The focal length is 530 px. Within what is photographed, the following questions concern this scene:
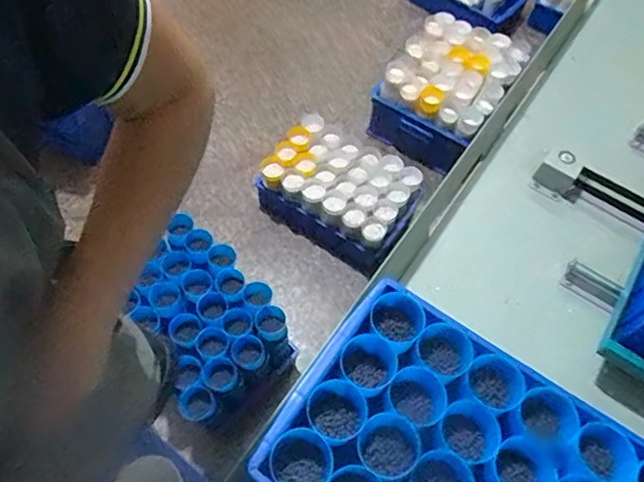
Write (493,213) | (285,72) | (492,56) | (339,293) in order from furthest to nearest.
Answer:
1. (285,72)
2. (492,56)
3. (339,293)
4. (493,213)

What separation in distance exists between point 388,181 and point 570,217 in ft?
1.768

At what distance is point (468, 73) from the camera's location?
1.404 m

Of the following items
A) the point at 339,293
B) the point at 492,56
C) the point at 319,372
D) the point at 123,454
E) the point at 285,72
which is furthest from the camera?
the point at 285,72

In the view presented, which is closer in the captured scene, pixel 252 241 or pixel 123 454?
pixel 123 454

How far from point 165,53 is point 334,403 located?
40.3cm

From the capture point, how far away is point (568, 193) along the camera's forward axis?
0.872 meters

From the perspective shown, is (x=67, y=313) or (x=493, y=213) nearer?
(x=67, y=313)

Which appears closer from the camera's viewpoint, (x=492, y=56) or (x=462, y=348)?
(x=462, y=348)

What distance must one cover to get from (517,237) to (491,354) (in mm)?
436

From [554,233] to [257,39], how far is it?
126.8 centimetres

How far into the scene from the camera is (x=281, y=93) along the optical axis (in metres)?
1.679

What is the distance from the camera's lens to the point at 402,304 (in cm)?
63.3

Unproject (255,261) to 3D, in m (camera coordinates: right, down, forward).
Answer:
(-0.179, 0.055, 1.420)

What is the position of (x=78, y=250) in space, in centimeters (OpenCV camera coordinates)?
(-17.6, 0.7, 38.2)

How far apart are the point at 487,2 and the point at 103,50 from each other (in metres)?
1.735

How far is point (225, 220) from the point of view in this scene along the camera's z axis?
1.469 meters

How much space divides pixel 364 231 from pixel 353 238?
0.035 m

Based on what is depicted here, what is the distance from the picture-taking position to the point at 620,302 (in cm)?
76.9

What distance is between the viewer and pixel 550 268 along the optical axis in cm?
93.2

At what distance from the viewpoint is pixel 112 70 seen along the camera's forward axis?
316mm

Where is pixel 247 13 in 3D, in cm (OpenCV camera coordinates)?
(-26.5, -80.7, 188.1)

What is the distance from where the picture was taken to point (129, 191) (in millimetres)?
397
